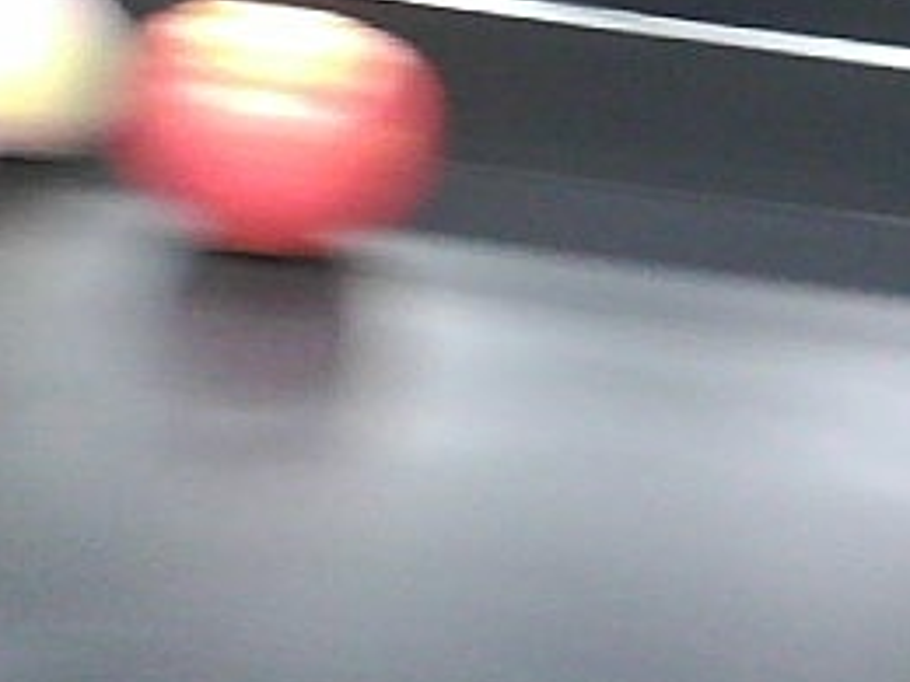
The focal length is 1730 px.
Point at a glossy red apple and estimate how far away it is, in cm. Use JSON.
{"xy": [281, 124], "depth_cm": 65.5}
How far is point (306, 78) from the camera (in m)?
0.662
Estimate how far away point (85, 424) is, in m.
0.590
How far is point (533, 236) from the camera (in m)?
0.752
